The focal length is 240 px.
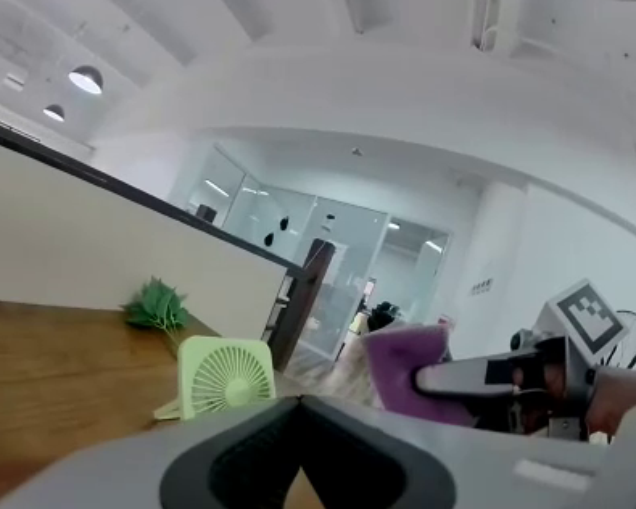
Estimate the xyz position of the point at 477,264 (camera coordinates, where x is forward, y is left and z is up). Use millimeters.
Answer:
(2228, -1601, -77)

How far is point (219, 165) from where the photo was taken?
11.979ft

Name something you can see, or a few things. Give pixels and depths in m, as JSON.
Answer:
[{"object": "fan", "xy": [224, 374], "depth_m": 0.235}]

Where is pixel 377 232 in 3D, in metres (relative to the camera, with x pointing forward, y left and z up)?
(3.677, -0.906, 0.338)

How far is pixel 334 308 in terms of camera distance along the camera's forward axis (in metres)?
3.595

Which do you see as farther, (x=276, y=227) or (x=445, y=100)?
(x=276, y=227)

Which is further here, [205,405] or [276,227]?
[276,227]

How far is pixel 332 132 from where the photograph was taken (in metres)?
1.938

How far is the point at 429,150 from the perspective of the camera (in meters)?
1.663

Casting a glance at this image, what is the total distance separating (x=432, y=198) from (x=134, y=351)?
370.2 centimetres

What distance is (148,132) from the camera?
299.4 cm

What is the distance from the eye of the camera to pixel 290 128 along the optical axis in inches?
81.74

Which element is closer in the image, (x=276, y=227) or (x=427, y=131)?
(x=427, y=131)

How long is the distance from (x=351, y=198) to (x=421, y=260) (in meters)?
1.406

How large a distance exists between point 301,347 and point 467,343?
2.386 m

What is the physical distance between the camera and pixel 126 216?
0.430 meters

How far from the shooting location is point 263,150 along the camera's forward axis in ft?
13.372

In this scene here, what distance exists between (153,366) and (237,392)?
21.2 cm
